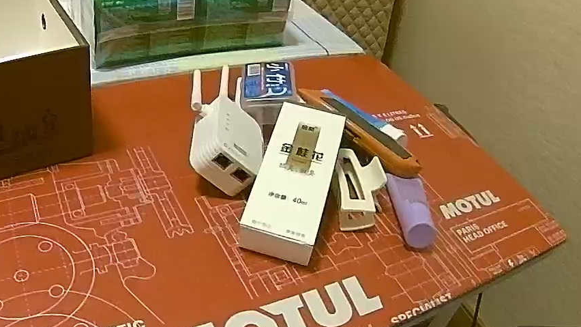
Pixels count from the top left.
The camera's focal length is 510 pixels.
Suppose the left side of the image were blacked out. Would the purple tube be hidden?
no
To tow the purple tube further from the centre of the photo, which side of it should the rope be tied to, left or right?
right
